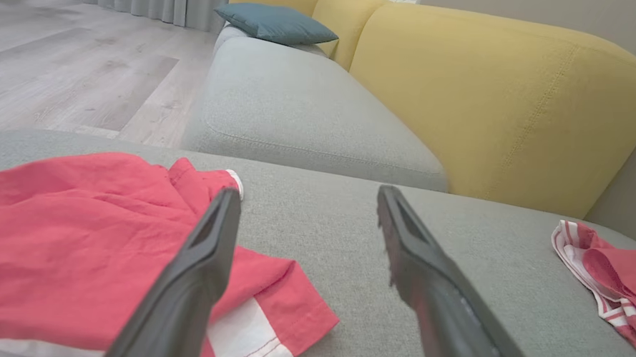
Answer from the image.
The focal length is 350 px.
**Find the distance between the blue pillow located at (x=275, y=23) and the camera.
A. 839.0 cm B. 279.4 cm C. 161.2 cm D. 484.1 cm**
C. 161.2 cm

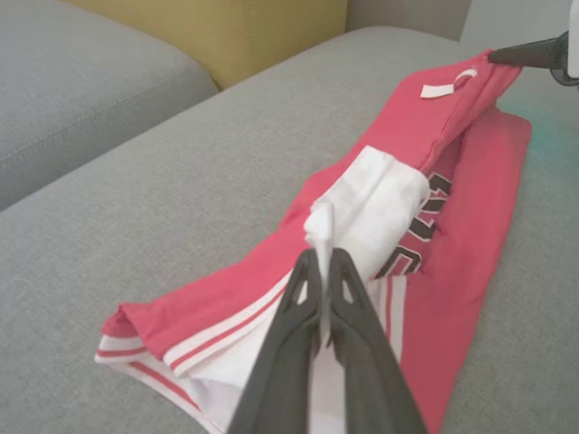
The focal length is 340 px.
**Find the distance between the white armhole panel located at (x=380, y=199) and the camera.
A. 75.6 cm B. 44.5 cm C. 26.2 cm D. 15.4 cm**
D. 15.4 cm

